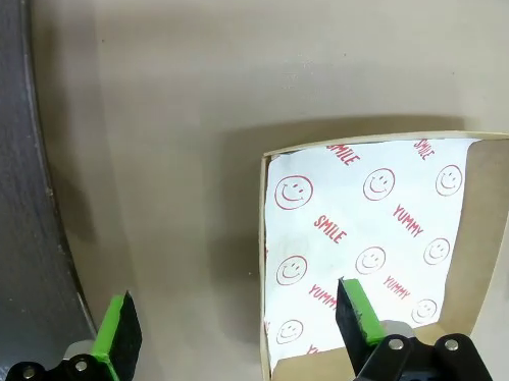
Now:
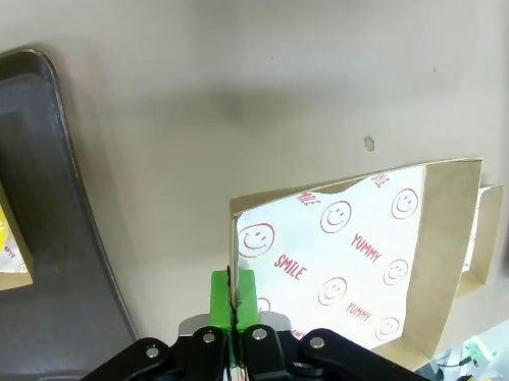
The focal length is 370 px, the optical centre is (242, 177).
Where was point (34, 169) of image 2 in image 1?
out of view
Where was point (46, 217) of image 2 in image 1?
out of view
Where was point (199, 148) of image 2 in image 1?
out of view
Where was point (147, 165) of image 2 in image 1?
out of view
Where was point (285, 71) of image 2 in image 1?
out of view
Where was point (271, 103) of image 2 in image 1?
out of view
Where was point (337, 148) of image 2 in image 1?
[493, 10]
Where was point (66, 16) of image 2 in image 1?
out of view
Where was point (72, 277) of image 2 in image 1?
out of view
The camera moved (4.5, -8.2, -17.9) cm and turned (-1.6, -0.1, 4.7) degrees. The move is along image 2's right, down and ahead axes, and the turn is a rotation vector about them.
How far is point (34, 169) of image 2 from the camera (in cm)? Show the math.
In image 1: out of view, so can't triangulate
Estimated depth ≈ 29.5 cm
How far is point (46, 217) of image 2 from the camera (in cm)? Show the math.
In image 1: out of view, so can't triangulate
Estimated depth ≈ 31.0 cm
